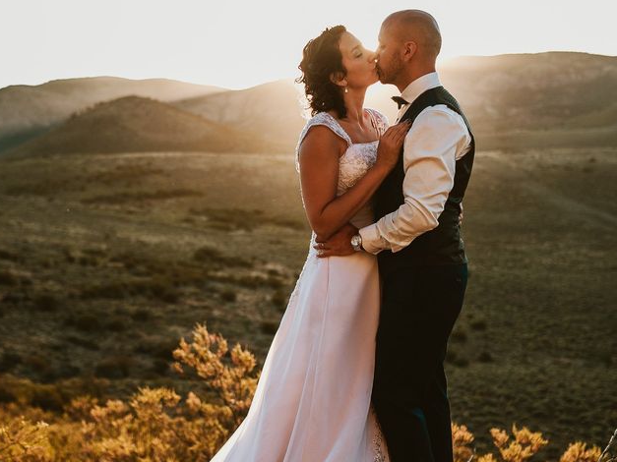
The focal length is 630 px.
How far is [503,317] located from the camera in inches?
810

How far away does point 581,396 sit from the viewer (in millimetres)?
13726

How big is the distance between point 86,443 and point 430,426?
179 inches

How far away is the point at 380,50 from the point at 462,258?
1174 millimetres

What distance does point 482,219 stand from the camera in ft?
136

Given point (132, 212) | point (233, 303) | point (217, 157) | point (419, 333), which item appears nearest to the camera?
point (419, 333)

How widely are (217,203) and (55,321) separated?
3168 centimetres

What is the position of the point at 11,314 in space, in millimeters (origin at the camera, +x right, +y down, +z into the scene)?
(-7976, 2231, 16479)

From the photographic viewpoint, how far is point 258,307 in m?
20.3

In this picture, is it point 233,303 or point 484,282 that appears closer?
point 233,303

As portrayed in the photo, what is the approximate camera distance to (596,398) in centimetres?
1359

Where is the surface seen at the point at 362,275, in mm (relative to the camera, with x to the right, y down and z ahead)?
(289, 240, 3393)

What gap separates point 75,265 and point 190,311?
623cm

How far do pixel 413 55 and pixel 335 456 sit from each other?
2097mm

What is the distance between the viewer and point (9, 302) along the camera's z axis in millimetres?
17315

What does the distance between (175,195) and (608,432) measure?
42308mm

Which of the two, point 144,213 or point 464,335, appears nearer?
point 464,335

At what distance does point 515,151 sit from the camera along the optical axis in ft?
219

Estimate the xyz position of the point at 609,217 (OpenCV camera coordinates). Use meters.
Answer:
(19.16, -0.85, 41.10)

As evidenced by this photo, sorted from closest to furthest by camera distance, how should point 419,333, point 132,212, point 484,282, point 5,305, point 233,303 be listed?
point 419,333, point 5,305, point 233,303, point 484,282, point 132,212

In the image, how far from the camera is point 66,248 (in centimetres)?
2543

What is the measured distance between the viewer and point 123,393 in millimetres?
12854

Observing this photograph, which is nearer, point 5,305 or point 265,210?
point 5,305
